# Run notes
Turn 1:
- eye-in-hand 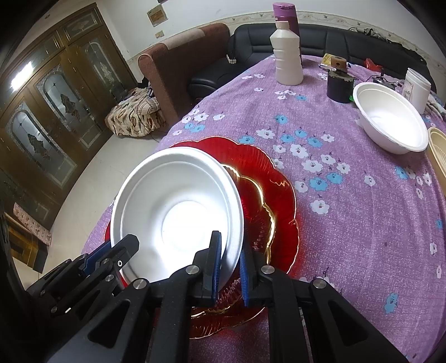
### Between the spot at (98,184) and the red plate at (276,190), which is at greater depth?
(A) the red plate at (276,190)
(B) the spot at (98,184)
(B) the spot at (98,184)

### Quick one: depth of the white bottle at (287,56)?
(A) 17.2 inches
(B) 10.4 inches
(B) 10.4 inches

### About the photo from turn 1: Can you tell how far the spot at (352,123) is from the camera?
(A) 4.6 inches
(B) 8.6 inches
(B) 8.6 inches

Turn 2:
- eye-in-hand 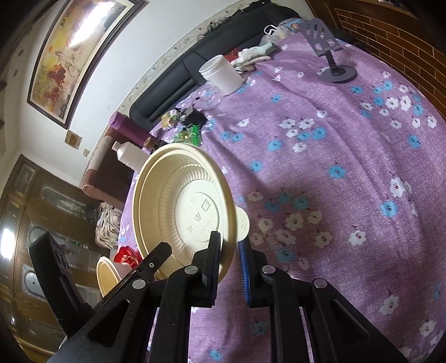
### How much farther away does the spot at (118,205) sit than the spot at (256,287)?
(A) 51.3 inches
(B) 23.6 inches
(A) 51.3 inches

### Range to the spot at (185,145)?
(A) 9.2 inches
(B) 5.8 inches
(B) 5.8 inches

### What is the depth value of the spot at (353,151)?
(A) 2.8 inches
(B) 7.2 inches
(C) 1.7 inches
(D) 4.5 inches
(B) 7.2 inches

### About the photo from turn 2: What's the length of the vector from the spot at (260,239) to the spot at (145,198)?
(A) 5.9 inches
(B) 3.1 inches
(A) 5.9 inches

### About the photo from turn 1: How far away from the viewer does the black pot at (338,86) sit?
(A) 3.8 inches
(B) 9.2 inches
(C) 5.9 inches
(B) 9.2 inches

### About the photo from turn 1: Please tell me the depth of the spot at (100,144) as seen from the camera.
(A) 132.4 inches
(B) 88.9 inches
(B) 88.9 inches

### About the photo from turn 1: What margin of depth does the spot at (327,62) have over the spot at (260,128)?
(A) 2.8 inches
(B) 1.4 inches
(A) 2.8 inches

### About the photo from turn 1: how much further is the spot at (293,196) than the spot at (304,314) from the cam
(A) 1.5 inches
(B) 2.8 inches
(B) 2.8 inches

